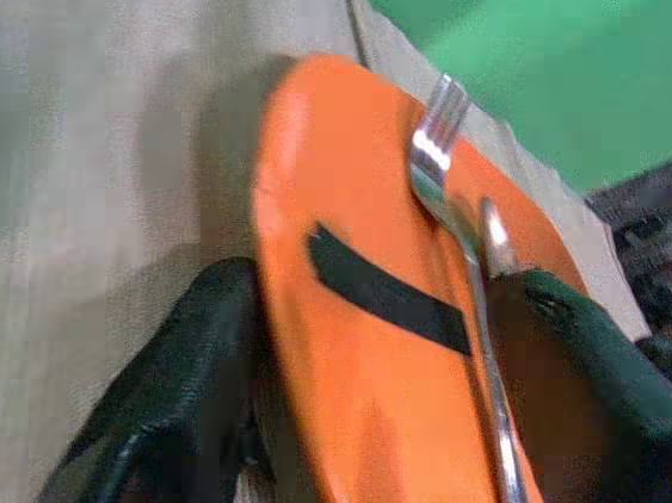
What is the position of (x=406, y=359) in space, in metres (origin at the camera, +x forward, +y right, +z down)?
(0.139, 0.020, 0.031)

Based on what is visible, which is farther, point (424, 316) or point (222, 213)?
point (424, 316)

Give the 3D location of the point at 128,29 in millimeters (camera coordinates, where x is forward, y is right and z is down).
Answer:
(118, -51, -55)

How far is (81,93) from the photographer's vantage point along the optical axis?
0.10m

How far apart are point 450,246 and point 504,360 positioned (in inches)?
4.12

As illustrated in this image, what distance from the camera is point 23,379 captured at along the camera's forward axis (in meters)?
0.07

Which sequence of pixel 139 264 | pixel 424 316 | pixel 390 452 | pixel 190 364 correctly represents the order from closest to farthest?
pixel 190 364 → pixel 139 264 → pixel 390 452 → pixel 424 316

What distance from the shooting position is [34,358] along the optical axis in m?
0.07

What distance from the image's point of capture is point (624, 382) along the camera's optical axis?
0.209 ft

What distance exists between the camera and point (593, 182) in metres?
0.52

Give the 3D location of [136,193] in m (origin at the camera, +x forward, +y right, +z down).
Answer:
(0.101, -0.041, -0.012)

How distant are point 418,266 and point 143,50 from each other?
0.11 meters

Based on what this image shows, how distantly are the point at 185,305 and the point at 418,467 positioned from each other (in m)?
0.07

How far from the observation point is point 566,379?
0.07 m

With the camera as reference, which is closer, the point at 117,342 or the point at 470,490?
the point at 117,342

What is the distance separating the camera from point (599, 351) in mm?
69

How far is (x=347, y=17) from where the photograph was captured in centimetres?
23.0

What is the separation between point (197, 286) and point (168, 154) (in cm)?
3.9

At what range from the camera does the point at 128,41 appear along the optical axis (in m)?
0.12

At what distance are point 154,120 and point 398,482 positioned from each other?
0.10 metres

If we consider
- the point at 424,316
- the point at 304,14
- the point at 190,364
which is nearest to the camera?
the point at 190,364

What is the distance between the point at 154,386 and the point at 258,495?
0.116 feet
